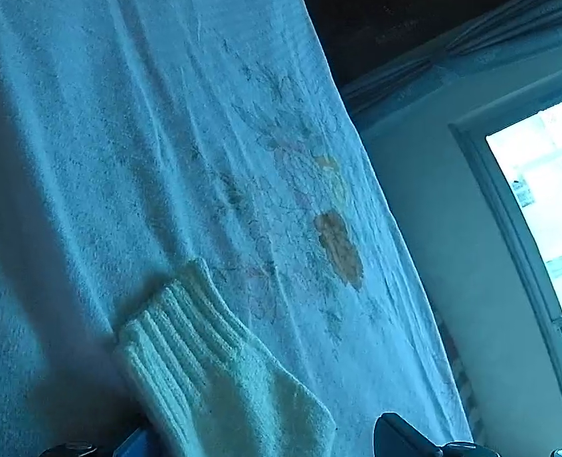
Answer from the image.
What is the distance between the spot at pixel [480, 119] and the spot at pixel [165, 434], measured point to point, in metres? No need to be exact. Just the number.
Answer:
1.98
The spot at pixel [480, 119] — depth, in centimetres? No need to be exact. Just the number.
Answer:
185
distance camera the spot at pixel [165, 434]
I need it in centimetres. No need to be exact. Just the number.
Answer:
12
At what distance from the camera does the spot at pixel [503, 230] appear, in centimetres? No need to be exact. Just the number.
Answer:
176
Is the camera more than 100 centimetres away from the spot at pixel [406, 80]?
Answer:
yes
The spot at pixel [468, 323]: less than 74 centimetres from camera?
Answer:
no
